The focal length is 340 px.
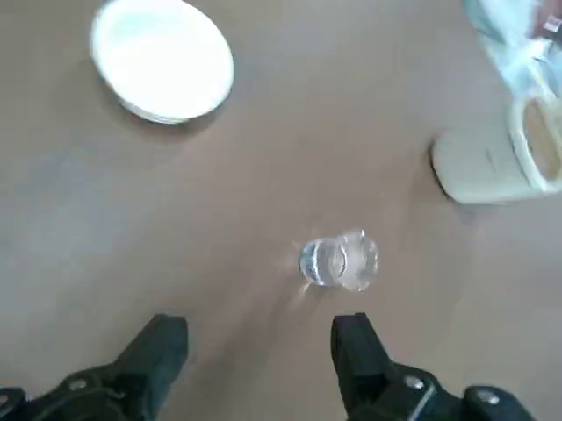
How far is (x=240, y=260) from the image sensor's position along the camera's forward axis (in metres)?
0.359

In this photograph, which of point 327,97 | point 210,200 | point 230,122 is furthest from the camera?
point 327,97

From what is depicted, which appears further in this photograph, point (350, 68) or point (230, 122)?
point (350, 68)

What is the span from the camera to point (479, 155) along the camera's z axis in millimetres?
450

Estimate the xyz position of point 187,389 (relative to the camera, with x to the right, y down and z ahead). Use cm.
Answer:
(-9.0, 16.5, 31.7)

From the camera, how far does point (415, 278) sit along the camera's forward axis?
475mm

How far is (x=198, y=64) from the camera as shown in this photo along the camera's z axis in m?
0.351

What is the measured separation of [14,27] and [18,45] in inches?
0.61

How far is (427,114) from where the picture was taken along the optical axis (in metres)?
0.539

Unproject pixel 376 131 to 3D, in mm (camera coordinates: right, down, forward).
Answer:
(131, -118, 480)

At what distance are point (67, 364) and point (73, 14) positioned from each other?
0.315m

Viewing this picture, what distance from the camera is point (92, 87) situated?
0.315 m

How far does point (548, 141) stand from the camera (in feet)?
1.530

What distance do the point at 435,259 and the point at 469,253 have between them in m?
0.082

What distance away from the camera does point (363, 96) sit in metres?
0.478

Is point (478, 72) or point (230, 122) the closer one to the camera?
point (230, 122)

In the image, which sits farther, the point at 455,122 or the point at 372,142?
the point at 455,122

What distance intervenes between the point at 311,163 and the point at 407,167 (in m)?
0.168

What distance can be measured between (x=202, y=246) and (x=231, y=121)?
0.467 ft

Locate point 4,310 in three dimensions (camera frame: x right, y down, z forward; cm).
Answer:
(-21.8, 7.5, 26.3)

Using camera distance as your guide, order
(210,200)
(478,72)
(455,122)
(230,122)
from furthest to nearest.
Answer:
(478,72), (455,122), (230,122), (210,200)

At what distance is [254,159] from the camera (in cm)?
38.4

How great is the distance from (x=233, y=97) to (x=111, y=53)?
0.125 metres
